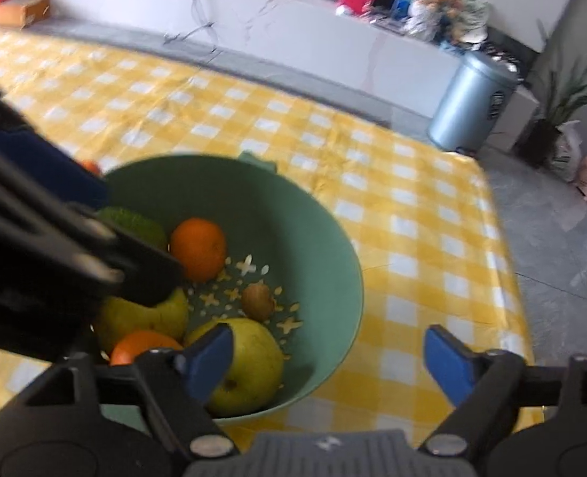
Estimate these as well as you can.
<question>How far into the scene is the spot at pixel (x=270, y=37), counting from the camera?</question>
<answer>160 cm</answer>
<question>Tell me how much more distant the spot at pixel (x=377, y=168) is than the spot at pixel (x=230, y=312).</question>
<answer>19 cm</answer>
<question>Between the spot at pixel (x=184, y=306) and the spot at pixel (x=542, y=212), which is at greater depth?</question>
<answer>the spot at pixel (x=542, y=212)</answer>
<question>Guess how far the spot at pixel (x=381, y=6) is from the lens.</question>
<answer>164 cm</answer>
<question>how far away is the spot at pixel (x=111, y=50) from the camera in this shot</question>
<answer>56 cm</answer>
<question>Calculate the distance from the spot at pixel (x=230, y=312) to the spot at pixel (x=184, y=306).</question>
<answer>7 cm</answer>
